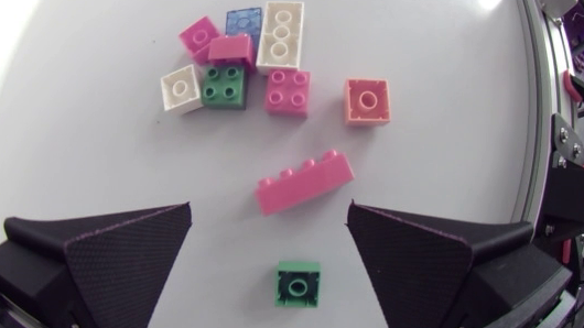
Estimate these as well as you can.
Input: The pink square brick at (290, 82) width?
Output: A gripper closing on the pink square brick at (290, 82) needs an opening of about 3 cm.
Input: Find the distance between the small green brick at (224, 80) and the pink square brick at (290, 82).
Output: The small green brick at (224, 80) and the pink square brick at (290, 82) are 5 cm apart.
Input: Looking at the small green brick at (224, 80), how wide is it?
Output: The breadth of the small green brick at (224, 80) is about 3 cm.
